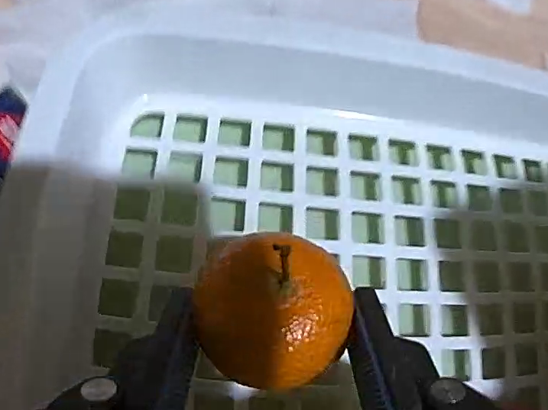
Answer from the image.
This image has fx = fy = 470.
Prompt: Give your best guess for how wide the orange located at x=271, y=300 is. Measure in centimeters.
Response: 3.7 cm

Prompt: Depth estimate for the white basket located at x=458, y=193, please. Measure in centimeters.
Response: 16.8 cm

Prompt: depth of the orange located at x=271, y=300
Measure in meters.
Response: 0.100 m

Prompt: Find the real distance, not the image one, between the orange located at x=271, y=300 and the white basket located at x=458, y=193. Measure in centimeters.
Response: 10.1 cm

